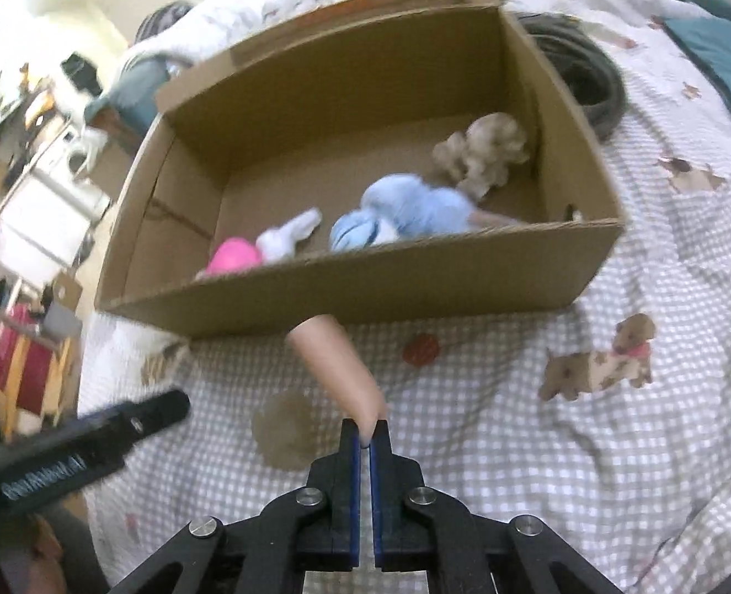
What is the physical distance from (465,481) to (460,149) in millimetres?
198

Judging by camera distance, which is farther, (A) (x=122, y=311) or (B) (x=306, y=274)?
(A) (x=122, y=311)

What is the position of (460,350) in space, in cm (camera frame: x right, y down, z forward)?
(5.3, 2.9, 18.4)

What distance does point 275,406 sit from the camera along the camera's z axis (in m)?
0.198

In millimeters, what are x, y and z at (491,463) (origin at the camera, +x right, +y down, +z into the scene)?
(57, 72, 130)

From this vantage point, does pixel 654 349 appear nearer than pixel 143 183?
Yes

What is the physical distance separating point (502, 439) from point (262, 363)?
0.520ft

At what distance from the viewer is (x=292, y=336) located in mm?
125

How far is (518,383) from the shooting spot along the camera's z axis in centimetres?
15.6

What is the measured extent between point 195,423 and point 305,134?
255 mm

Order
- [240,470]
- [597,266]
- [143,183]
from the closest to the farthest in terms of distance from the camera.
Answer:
1. [597,266]
2. [240,470]
3. [143,183]

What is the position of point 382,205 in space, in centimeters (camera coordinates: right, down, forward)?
(1.0, -5.5, 19.8)

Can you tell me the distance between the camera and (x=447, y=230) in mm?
194

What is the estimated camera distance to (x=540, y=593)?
3.8 cm

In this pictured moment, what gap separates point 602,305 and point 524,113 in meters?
0.136

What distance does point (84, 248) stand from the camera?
192.4 cm

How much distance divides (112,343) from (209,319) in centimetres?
21.9

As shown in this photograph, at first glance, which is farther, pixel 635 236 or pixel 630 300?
pixel 635 236

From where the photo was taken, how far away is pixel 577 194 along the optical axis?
0.432 ft

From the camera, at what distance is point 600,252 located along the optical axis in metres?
0.111

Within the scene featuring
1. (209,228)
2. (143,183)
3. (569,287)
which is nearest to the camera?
(569,287)

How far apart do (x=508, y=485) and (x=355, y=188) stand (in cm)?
22.6

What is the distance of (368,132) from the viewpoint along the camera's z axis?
0.277 m
